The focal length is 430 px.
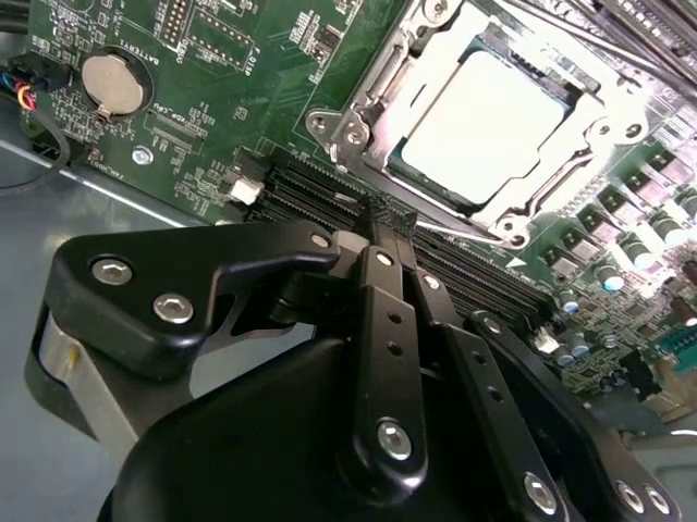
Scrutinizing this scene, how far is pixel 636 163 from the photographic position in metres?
0.156

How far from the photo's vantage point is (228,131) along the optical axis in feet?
0.515

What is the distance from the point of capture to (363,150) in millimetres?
152

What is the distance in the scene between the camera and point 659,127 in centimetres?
14.7

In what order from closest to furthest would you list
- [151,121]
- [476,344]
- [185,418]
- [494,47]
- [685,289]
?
[185,418] → [476,344] → [494,47] → [151,121] → [685,289]

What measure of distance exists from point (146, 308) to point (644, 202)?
0.577 feet

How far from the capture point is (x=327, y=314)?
0.112 metres

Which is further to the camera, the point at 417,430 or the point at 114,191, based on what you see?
the point at 114,191

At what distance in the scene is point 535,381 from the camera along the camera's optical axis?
0.101m

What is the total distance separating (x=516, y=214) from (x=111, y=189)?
0.158 metres

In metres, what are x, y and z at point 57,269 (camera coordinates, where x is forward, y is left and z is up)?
(0.068, 0.046, -0.002)

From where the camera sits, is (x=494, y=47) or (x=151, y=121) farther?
(x=151, y=121)

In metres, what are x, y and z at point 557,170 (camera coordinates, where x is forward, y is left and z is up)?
(0.154, -0.075, 0.032)

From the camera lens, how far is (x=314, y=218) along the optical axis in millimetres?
174

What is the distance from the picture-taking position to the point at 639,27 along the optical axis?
12.7 centimetres

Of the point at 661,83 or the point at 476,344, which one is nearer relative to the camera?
the point at 476,344

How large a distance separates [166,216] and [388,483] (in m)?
0.149

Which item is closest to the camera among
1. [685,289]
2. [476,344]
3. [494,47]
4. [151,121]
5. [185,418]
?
[185,418]

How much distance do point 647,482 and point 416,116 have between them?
4.49 inches

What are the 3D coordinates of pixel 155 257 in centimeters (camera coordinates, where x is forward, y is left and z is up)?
(8.0, 3.6, 0.0)

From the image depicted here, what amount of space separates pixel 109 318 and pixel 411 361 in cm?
5.2

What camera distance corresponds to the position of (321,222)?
17.7 centimetres

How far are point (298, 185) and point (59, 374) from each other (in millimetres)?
107
